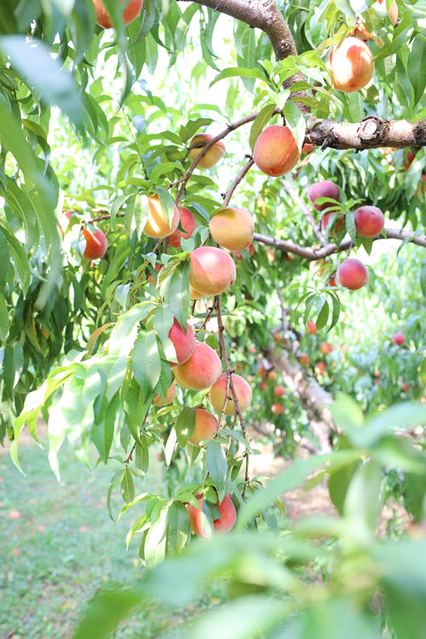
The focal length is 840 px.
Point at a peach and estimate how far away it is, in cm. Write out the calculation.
Pixel: (351, 65)
Endpoints: (348, 92), (354, 37)
Apparent size = √((354 - 348)² + (92 - 37)²) = 55 px
Actual size ≈ 8.5 cm
Depth = focal length · actual size / apparent size = 840 · 8.5 / 55 = 129.8 cm
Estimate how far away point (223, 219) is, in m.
1.263
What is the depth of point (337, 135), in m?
1.330
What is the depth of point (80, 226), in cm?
170.4
